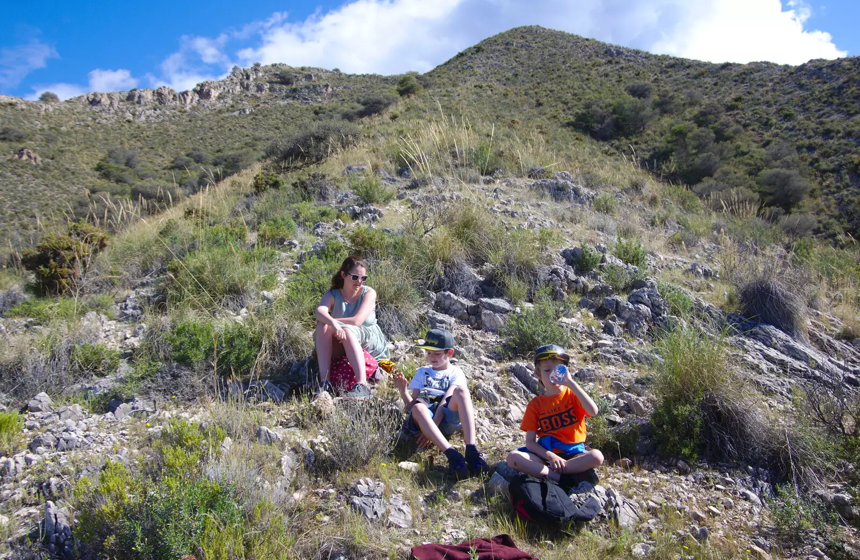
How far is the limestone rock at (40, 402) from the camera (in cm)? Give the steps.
Edges: (27, 403), (52, 403)
Physical size: about 18.0 cm
Apparent size = 52 - 27 = 25 px
Focal length: about 450 px
Depth = focal length * physical size / apparent size = 450 * 18.0 / 25 = 324.0 cm
